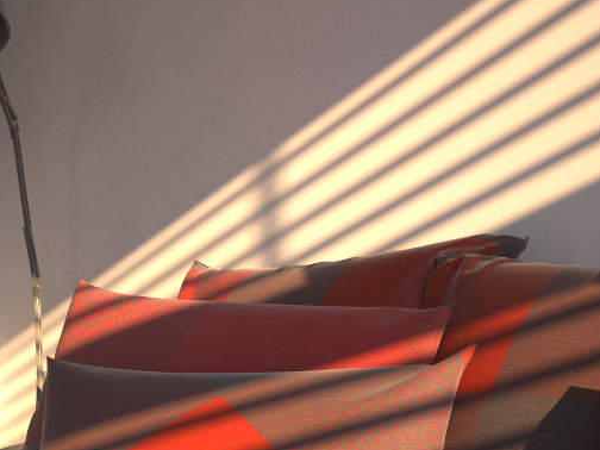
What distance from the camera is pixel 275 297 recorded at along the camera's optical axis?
70.7 inches

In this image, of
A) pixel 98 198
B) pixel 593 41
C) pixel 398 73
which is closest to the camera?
pixel 593 41

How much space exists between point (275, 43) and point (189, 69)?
0.30 metres

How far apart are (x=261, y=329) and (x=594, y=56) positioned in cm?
65

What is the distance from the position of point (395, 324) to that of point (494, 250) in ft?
0.93

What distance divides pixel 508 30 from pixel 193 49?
0.86 m

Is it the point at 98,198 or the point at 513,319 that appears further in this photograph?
the point at 98,198

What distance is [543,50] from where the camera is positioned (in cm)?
173

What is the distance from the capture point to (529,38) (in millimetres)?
1751

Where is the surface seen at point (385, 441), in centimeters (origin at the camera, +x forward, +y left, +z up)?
(125, -10, -26)

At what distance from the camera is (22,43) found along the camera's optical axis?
302 cm

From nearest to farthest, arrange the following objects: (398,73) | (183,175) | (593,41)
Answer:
(593,41), (398,73), (183,175)

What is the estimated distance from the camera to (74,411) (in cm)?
140

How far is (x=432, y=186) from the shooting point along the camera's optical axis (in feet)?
6.28

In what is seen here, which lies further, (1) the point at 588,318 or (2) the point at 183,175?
(2) the point at 183,175

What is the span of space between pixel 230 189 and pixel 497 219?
0.72m

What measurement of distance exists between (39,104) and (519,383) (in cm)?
201

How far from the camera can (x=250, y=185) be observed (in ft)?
7.52

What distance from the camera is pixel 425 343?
1450 mm

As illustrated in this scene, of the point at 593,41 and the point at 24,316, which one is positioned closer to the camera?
the point at 593,41

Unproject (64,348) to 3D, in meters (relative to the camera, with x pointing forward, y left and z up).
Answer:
(1.74, 0.40, -0.21)

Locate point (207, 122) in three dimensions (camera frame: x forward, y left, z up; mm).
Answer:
(2390, 208, 230)

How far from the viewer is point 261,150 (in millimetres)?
2257
